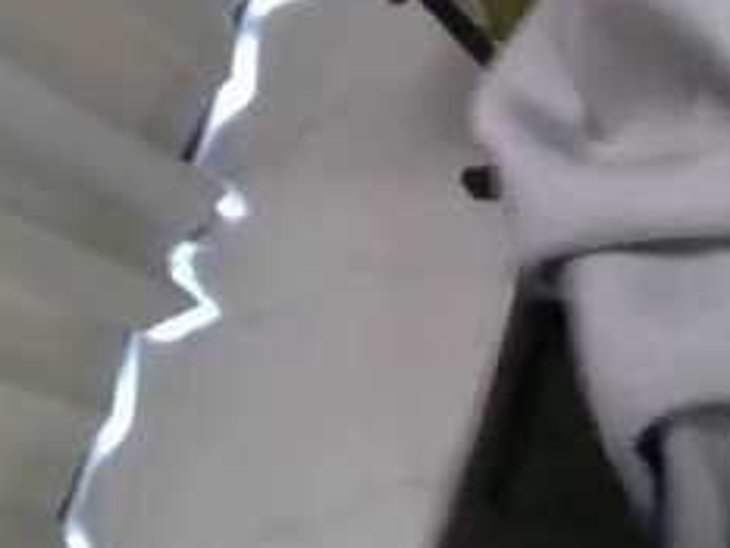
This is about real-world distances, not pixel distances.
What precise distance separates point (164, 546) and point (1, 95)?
2.031ft

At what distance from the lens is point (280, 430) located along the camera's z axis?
55.54 inches

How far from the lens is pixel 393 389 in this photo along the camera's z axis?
4.363 feet

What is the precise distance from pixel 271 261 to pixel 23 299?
0.324 metres

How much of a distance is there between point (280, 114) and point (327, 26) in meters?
0.162

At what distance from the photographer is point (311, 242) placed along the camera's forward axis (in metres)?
1.508

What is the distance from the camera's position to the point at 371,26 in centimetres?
161.0

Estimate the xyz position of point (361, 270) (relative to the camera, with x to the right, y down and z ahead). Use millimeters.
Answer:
(0, -5, 1438)

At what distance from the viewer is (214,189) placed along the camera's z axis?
5.320 ft

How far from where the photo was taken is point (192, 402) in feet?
4.983

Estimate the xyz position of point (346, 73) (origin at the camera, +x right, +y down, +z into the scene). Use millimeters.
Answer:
(-25, -309, 1600)

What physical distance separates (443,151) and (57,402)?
633mm

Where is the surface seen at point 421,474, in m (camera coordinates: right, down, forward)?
(0.071, 0.241, 1.257)

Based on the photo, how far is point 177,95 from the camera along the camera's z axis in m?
1.663

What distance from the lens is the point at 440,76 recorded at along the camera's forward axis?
149.0 cm

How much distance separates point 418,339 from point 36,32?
0.658m

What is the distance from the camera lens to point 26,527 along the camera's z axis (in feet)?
4.905
